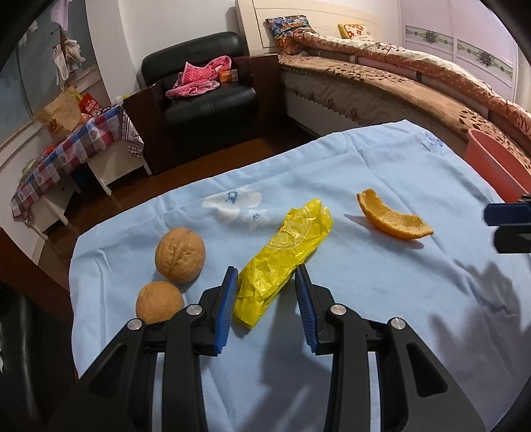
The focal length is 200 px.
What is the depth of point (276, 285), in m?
0.110
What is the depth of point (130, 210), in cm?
17.1
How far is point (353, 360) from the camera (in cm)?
4.9
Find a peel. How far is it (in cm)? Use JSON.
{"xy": [401, 225], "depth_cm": 13.2}
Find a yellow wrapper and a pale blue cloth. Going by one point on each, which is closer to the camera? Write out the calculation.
Yellow wrapper: at (305, 227), depth: about 13.3 cm
Pale blue cloth: at (397, 164), depth: about 19.4 cm
Depths: 13.3 < 19.4
Closer to the camera: yellow wrapper
